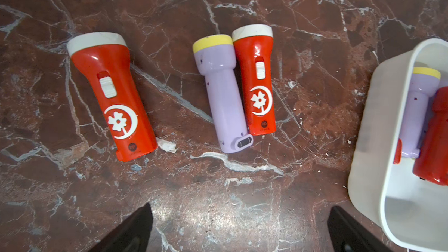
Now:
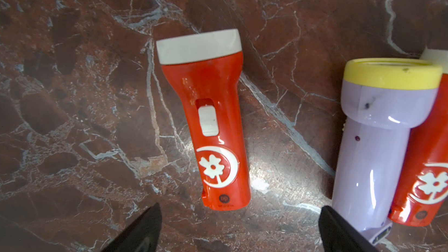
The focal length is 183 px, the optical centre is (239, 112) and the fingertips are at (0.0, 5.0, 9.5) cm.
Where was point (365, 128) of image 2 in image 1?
[208, 75]
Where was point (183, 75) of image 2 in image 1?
[84, 58]
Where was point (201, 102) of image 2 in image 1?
[101, 74]
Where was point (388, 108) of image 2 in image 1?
[210, 58]
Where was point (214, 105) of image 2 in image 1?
[110, 75]
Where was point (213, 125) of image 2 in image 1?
[112, 89]
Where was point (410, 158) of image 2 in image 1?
[244, 91]
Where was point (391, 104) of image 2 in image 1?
[209, 56]
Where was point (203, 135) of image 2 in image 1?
[106, 97]
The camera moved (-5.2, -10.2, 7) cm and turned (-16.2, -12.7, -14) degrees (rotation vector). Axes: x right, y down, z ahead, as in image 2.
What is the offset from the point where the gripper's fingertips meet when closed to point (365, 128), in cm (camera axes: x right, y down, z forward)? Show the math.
Match in image 1: (208, 75)
Lens distortion: small
Without the rotation = (208, 75) rotated by (16.2, 12.7, 14) degrees = (265, 15)
Parallax in y = 15 - 128 = -113 px
Pixels from centre = 15 - 112 = -97 px
Depth = (focal length × move down - pixels from centre × move ahead) / parallax = (183 × (-10.2) - (-97) × 7) / (-113) = (-1866.6 - (-679)) / (-113) = -1187.6 / (-113) = 10.5 cm
Right of the camera = (x - centre x) × depth / focal length = (365 - 239) × 10.5 / 183 = 7.2 cm
Down from the camera = (y - centre y) × depth / focal length = (128 - 112) × 10.5 / 183 = 0.9 cm
From the fingertips = (right, down, depth) - fingertips = (7.2, 0.9, 10.5) - (0.0, 5.0, 9.5) = (7.2, -4.1, 1.0) cm
Would closing now pinch that exact spot? no
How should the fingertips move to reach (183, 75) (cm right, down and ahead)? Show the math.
Match in image 1: (84, 58)
Lens distortion: small
Without the rotation = (84, 58) rotated by (16.2, 12.7, 14) degrees = (149, -25)
Parallax in y = -25 - 75 = -100 px
Pixels from centre = -25 - 112 = -137 px
Depth = (focal length × move down - pixels from centre × move ahead) / parallax = (183 × (-10.2) - (-137) × 7) / (-100) = (-1866.6 - (-959)) / (-100) = -907.6 / (-100) = 9.1 cm
Right of the camera = (x - centre x) × depth / focal length = (183 - 239) × 9.1 / 183 = -2.8 cm
Down from the camera = (y - centre y) × depth / focal length = (75 - 112) × 9.1 / 183 = -1.8 cm
From the fingertips = (right, down, depth) - fingertips = (-2.8, -1.8, 9.1) - (0.0, 5.0, 9.5) = (-2.8, -6.8, -0.4) cm
Would closing now pinch that exact spot? no
